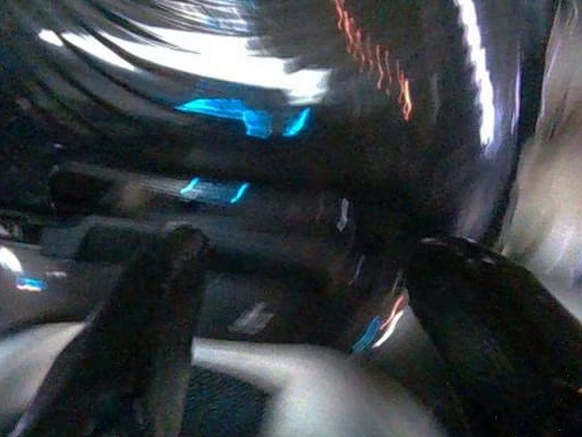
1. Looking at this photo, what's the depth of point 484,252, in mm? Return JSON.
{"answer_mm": 86}
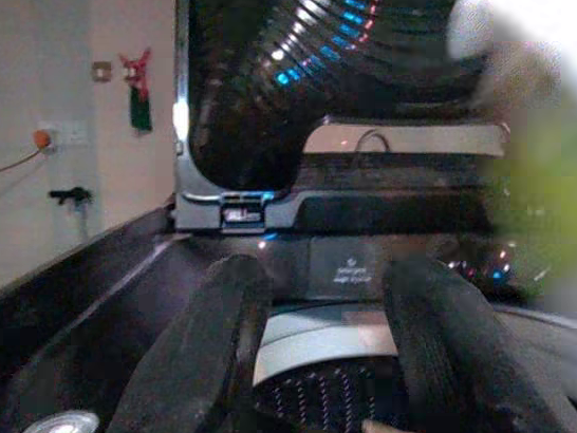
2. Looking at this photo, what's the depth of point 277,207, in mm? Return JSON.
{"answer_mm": 473}
